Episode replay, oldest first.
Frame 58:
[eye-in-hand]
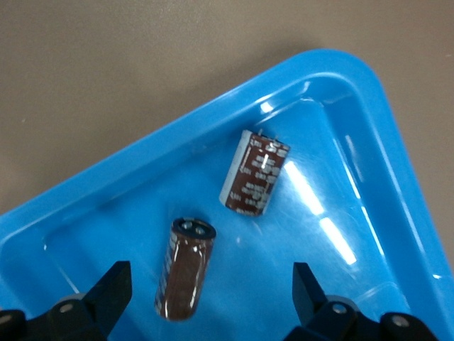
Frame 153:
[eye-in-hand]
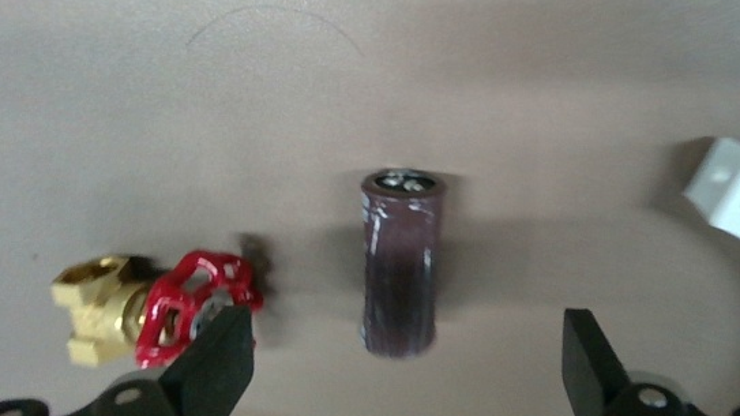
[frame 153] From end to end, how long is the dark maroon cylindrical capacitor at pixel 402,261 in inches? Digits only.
2.6
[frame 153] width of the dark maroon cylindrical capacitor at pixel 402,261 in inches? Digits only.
1.0
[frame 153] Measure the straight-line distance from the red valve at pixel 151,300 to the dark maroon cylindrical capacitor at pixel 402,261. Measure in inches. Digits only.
3.2
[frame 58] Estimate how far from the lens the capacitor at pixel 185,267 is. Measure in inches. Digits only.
6.5
